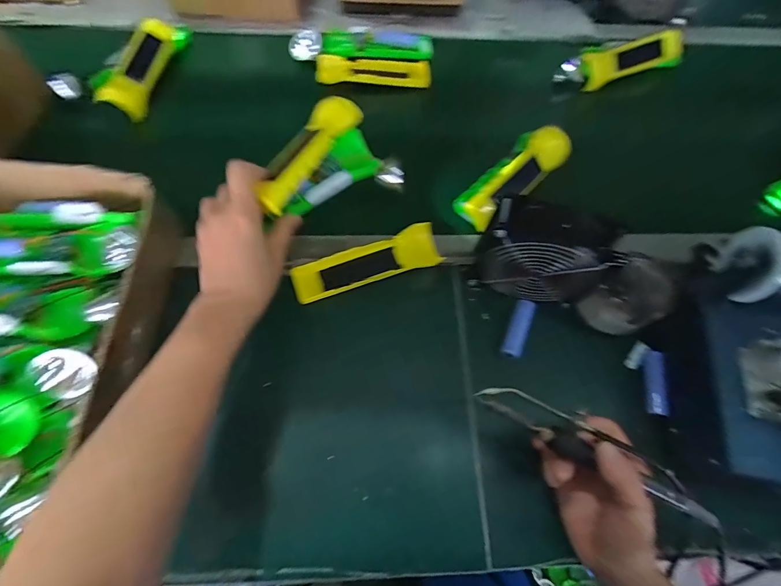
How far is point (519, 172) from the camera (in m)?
0.436
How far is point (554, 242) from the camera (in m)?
0.346
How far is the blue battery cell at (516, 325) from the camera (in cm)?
40.3
